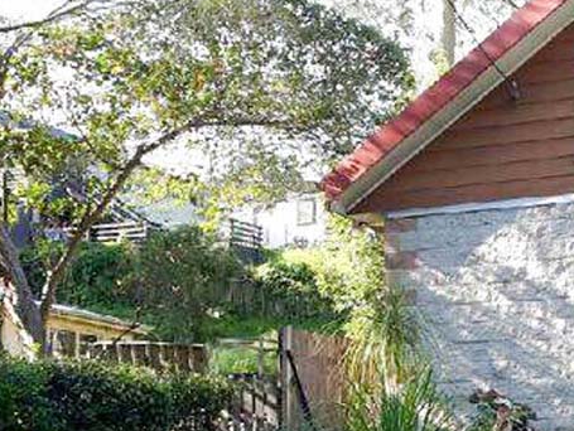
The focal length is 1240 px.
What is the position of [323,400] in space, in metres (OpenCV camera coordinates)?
(0.41, 2.09, 13.97)

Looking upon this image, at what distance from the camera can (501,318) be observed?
12.3m

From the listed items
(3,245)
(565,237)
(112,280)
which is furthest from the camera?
(112,280)

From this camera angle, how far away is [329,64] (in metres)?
17.3

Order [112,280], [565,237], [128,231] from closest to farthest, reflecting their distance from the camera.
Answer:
[565,237], [128,231], [112,280]

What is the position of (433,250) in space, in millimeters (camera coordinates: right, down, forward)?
(1493, 355, 12682)

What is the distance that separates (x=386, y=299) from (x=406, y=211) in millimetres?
1096

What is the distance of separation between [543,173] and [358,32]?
21.6 feet

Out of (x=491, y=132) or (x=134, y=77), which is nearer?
(x=491, y=132)

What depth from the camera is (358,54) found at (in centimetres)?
1793

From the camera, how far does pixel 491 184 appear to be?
12.5 metres

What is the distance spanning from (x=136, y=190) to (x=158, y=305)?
4381 millimetres

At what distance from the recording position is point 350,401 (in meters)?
9.05

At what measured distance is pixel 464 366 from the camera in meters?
12.3

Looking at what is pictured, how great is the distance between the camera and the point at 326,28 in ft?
57.4

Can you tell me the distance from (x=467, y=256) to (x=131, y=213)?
6466 mm

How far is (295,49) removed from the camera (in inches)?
661

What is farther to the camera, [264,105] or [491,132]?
[264,105]

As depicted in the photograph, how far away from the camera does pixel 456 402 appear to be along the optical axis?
12181 mm

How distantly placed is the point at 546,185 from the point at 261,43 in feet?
17.3

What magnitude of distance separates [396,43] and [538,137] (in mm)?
7703

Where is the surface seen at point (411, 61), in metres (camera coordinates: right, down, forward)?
(2.19, -2.69, 22.08)

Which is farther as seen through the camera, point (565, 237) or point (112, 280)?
point (112, 280)
